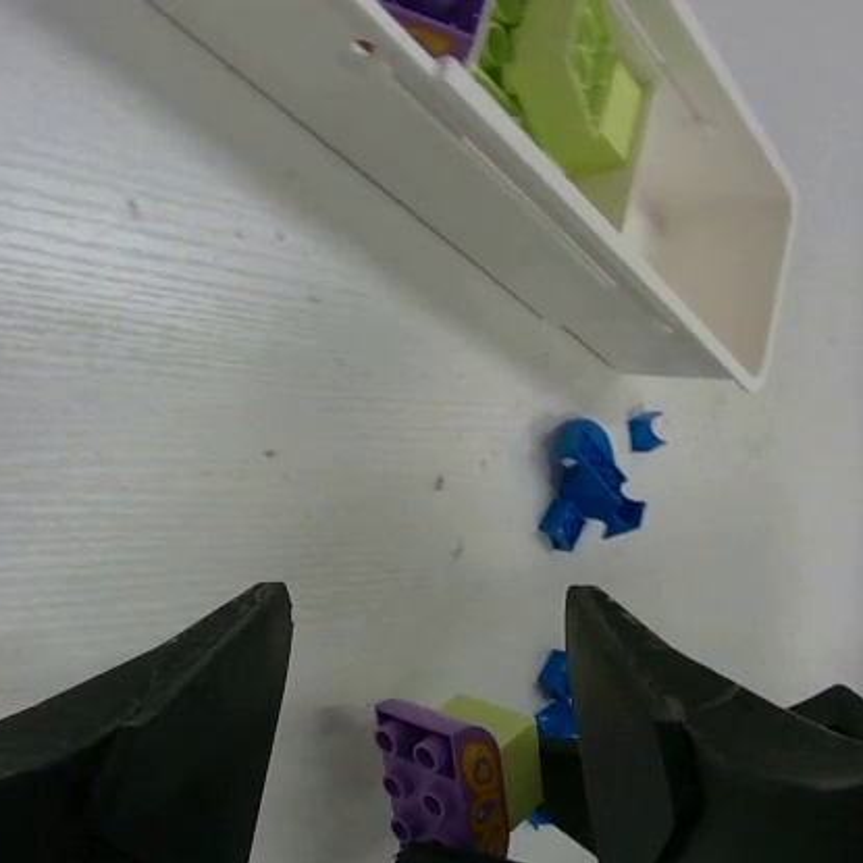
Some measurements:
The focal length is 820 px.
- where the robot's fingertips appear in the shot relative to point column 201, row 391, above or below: below
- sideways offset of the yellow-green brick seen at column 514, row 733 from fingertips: right 1.9 cm
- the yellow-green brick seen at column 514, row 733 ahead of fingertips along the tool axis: 2.2 cm
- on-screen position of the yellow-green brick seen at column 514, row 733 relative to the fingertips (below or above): below
